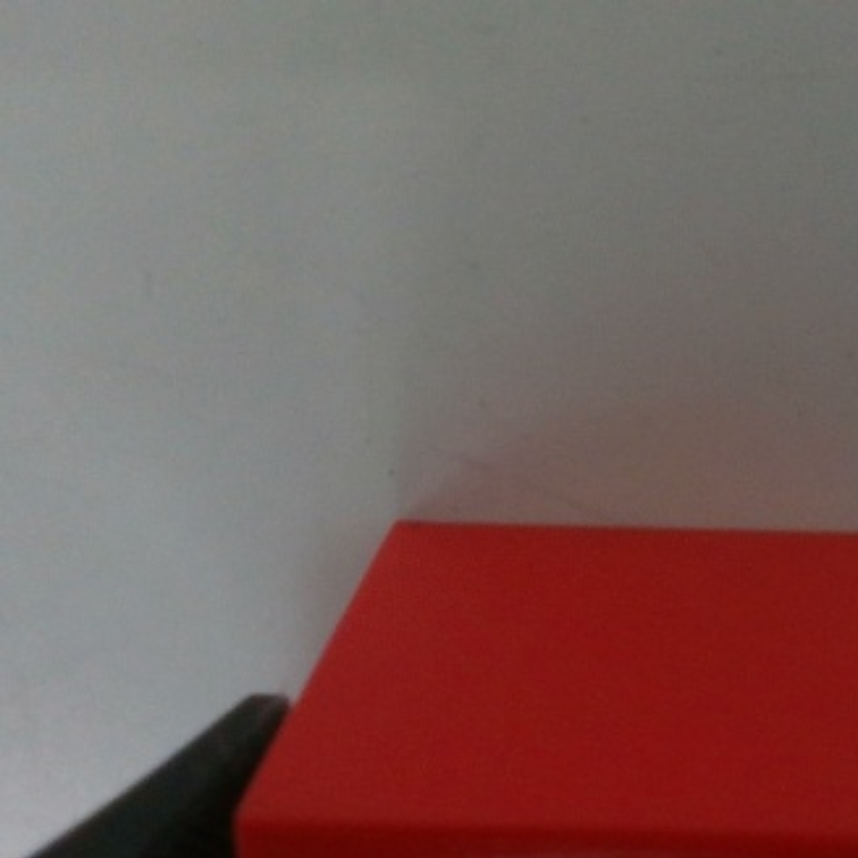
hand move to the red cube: Left by 0.2 cm, up by 2.3 cm, back by 2.6 cm
